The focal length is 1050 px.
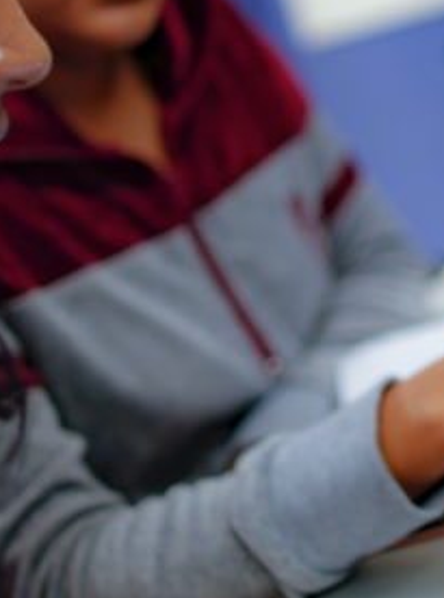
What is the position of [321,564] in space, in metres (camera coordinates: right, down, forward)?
(0.06, 0.16, 0.63)

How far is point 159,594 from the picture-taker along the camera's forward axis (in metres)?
0.68

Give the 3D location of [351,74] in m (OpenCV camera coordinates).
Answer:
(0.36, -0.63, 2.90)

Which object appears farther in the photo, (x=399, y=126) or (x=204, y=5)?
(x=399, y=126)

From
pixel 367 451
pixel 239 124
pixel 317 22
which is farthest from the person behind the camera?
pixel 317 22

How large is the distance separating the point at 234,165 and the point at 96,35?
0.22 meters

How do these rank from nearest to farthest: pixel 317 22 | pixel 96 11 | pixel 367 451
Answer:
pixel 367 451 → pixel 96 11 → pixel 317 22

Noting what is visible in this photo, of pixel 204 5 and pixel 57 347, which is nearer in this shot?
pixel 57 347

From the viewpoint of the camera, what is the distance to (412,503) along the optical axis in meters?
0.62

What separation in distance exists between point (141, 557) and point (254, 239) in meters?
0.47

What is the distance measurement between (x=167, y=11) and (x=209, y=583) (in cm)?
68

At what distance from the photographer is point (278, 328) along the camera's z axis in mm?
1090

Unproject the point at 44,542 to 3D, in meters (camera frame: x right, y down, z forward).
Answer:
(-0.12, 0.17, 0.76)

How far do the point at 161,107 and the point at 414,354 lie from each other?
396mm

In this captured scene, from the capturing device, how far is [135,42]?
1006mm

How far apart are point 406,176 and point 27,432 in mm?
2317

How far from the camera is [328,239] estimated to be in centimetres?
125

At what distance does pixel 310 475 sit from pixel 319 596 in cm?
8

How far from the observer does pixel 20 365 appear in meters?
0.83

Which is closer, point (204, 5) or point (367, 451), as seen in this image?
point (367, 451)

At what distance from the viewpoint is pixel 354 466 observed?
2.02 feet

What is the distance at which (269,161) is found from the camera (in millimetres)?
1161

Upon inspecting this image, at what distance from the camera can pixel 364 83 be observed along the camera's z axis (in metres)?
2.91
